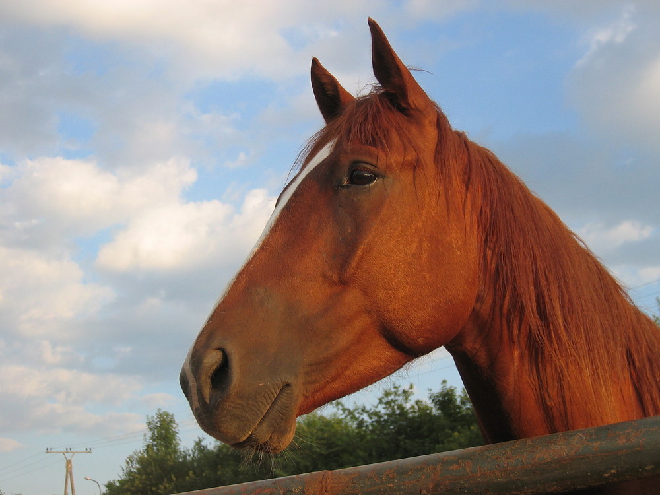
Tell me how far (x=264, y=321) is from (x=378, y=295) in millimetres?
463

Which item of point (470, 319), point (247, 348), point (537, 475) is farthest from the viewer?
point (470, 319)

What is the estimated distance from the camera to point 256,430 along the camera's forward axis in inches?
80.7

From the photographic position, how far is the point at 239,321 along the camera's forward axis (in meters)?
2.14

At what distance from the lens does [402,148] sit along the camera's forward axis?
8.24 feet

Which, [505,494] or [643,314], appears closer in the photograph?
[505,494]

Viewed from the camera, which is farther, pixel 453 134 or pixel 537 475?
pixel 453 134

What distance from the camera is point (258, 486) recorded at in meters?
2.21

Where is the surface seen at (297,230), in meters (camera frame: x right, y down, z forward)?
(-0.13, -0.07, 2.35)

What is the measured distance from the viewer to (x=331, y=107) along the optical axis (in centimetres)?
318

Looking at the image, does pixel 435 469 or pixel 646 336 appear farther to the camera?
pixel 646 336

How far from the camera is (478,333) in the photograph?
2.46m

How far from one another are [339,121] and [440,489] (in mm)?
1626

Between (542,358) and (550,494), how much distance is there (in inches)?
26.1

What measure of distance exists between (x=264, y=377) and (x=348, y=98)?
1.70 m

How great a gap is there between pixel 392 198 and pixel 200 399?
3.59 ft

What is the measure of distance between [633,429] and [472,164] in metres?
1.36

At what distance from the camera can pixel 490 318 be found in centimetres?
245

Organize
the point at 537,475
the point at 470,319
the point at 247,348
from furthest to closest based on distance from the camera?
the point at 470,319 → the point at 247,348 → the point at 537,475

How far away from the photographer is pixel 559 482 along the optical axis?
5.42 feet

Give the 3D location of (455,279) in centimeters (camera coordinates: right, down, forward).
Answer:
(51, 13, 236)

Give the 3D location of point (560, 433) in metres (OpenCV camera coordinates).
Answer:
(0.69, 0.56, 1.73)

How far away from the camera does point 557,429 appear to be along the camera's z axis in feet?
7.42
